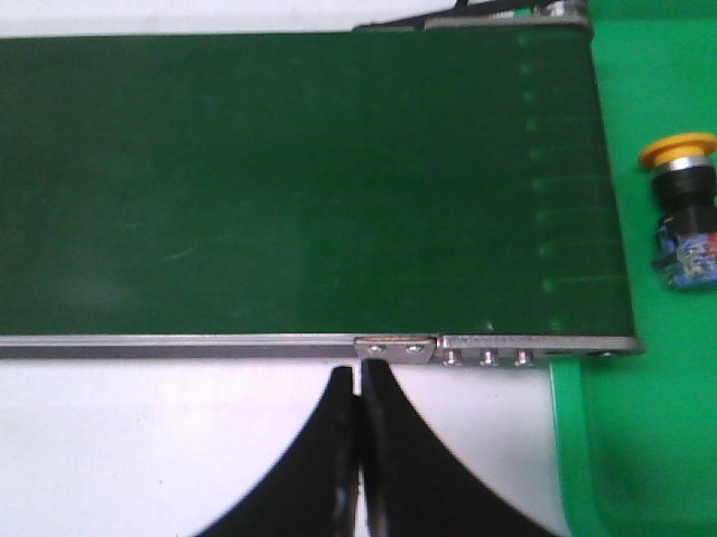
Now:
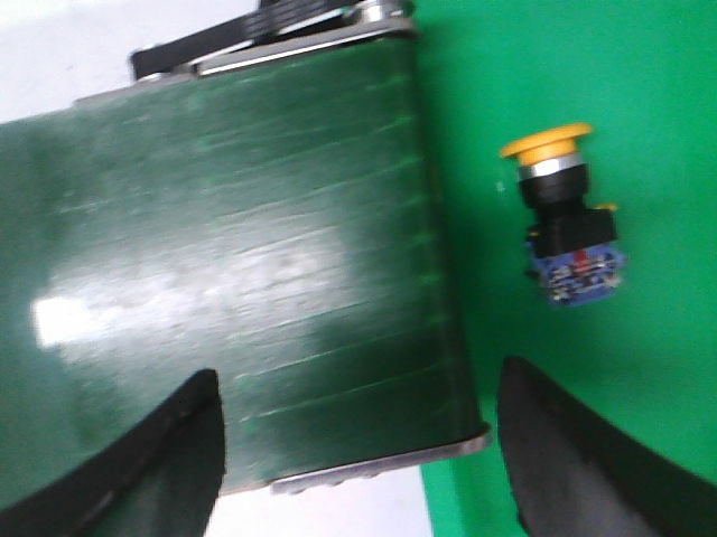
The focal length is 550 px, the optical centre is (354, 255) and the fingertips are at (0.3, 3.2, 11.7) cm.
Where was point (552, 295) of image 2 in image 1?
[687, 269]
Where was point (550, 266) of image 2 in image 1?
[686, 243]
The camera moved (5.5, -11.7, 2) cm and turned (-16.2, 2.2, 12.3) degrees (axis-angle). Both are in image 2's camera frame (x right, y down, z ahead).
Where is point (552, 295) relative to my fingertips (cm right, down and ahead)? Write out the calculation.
Same point in image 1: (687, 269)
Lens distortion: small
With the camera's turn undone = (687, 269) rotated by (16.2, -2.2, -12.3) degrees = (653, 40)
Disparity in y = 40 - 295 = -255 px
Pixels from centre = 40 - 255 = -215 px
Depth = (focal length * move down - pixels from centre * move ahead) / disparity = (550 * (-11.7) - (-215) * 2) / (-255) = (-6435 - (-430)) / (-255) = -6005 / (-255) = 23.5 cm
Right of the camera = (x - centre x) * depth / focal length = (552 - 354) * 23.5 / 550 = 8.5 cm
Down from the camera = (y - centre y) * depth / focal length = (295 - 255) * 23.5 / 550 = 1.7 cm
From the fingertips = (right, down, depth) - fingertips = (8.5, 1.7, 23.5) - (0.3, 3.2, 11.7) = (8.2, -1.5, 11.8) cm
Between the fingers? no
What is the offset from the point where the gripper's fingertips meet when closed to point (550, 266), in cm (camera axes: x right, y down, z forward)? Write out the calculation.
Same point in image 1: (686, 243)
Lens distortion: small
With the camera's turn undone = (686, 243) rotated by (16.2, -2.2, -12.3) degrees = (651, 12)
Disparity in y = 12 - 266 = -254 px
Pixels from centre = 12 - 255 = -243 px
Depth = (focal length * move down - pixels from centre * move ahead) / disparity = (550 * (-11.7) - (-243) * 2) / (-254) = (-6435 - (-486)) / (-254) = -5949 / (-254) = 23.4 cm
Right of the camera = (x - centre x) * depth / focal length = (550 - 354) * 23.4 / 550 = 8.3 cm
Down from the camera = (y - centre y) * depth / focal length = (266 - 255) * 23.4 / 550 = 0.5 cm
From the fingertips = (right, down, depth) - fingertips = (8.3, 0.5, 23.4) - (0.3, 3.2, 11.7) = (8.0, -2.7, 11.7) cm
Between the fingers? no
